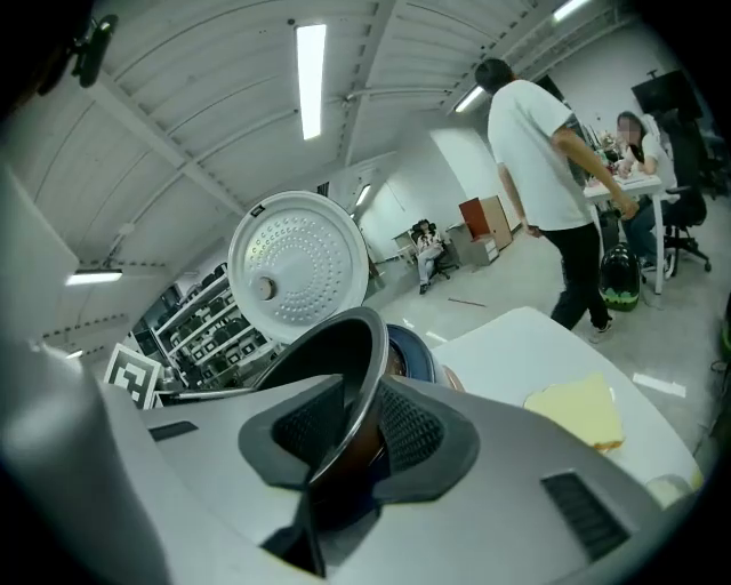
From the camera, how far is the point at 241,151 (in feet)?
4.73

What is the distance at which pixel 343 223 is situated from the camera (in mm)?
257

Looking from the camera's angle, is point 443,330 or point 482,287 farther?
point 482,287

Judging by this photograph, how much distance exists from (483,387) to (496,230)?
302.8 cm

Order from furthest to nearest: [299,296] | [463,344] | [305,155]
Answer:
[305,155] → [463,344] → [299,296]

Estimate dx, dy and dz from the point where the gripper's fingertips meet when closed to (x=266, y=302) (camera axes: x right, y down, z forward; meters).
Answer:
(-0.171, -0.029, 0.190)

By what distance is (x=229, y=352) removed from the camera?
2.33 meters

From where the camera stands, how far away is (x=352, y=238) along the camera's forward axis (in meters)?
0.26

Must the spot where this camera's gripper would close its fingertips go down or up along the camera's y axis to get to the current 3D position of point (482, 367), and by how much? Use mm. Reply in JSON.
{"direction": "down", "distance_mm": 108}

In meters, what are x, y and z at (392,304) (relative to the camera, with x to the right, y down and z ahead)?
(0.520, 0.267, 2.991)

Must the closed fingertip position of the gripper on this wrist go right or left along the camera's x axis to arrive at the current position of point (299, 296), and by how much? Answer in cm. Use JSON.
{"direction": "left", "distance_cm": 10.3}

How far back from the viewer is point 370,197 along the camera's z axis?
4.61 meters

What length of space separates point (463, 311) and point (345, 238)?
1.87 m

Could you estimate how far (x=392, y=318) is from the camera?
2556mm

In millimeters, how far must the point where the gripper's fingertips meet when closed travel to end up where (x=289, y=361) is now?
134

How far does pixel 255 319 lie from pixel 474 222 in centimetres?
315.5

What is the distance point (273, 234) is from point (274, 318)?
15.1cm

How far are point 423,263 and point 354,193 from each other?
3159mm

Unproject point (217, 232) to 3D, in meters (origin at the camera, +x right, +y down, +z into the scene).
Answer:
(-2.491, -0.976, 2.373)

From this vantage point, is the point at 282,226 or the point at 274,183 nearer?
the point at 282,226

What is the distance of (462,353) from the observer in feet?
1.20

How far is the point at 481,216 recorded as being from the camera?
7.460ft

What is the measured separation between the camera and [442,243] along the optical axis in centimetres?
275.5

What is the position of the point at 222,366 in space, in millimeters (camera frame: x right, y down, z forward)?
(-2353, 1290, 2279)

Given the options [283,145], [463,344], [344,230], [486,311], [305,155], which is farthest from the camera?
[305,155]

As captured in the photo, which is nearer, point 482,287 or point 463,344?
point 463,344

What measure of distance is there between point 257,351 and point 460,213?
398.1cm
